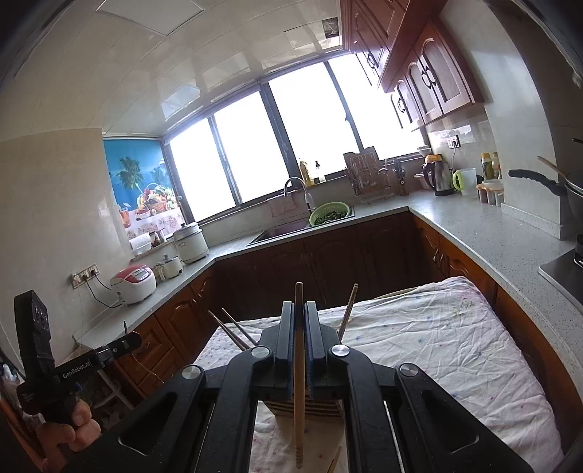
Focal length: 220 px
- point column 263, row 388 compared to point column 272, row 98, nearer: point column 263, row 388
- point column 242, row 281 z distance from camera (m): 1.66
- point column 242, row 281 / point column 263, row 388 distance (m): 1.65
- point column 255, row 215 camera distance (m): 2.07
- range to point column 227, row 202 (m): 2.30
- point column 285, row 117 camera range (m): 1.90
